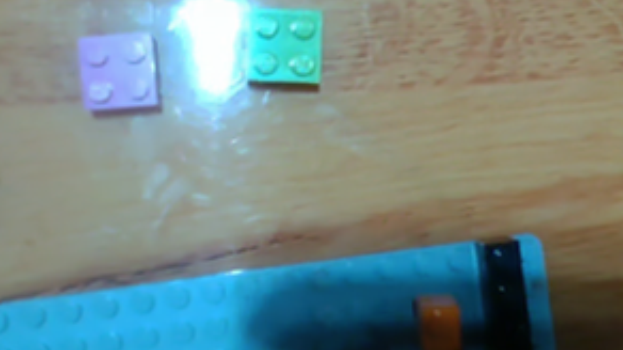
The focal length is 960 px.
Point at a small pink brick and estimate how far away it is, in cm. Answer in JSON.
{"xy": [116, 56], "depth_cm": 21.1}
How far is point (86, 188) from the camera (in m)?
0.22
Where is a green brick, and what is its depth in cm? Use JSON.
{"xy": [282, 33], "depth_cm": 21.3}
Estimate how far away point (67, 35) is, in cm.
21.8
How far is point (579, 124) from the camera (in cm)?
22.4
